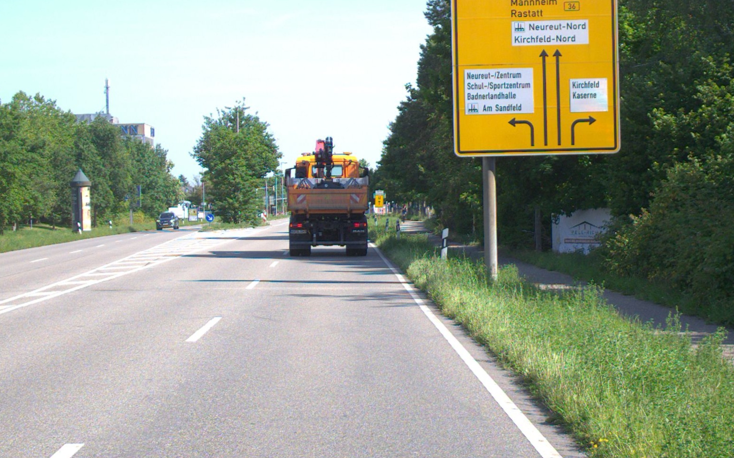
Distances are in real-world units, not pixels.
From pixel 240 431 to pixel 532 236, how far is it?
40.7 m

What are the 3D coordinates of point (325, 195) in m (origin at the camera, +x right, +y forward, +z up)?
(-1.27, 49.57, 1.03)

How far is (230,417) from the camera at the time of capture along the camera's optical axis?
11.5 metres

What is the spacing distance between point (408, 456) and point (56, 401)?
150 inches

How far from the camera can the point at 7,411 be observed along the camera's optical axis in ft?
39.1

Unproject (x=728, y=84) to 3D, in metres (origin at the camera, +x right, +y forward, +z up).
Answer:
(7.48, 33.79, 2.98)

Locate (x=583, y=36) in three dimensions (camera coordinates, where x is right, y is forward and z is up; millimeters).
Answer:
(4194, 31641, 3707)

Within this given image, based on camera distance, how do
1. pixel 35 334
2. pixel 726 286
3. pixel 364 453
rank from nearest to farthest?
pixel 364 453
pixel 35 334
pixel 726 286

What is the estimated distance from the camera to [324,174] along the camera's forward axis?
53.8 meters

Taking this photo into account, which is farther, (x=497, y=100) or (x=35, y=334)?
(x=497, y=100)

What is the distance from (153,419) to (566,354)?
14.4 ft

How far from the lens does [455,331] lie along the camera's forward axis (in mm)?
19421

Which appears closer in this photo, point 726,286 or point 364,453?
point 364,453

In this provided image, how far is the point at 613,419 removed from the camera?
10.1 meters

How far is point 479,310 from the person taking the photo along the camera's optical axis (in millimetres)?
20805

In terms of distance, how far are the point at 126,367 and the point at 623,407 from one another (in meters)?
6.32

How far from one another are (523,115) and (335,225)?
19427mm

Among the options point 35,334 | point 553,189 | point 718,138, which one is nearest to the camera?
point 35,334

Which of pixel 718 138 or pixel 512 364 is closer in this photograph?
pixel 512 364

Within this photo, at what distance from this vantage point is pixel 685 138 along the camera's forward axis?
34191 mm

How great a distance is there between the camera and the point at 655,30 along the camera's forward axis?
49159mm

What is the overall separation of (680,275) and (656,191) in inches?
322

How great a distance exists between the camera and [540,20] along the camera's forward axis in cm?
3164
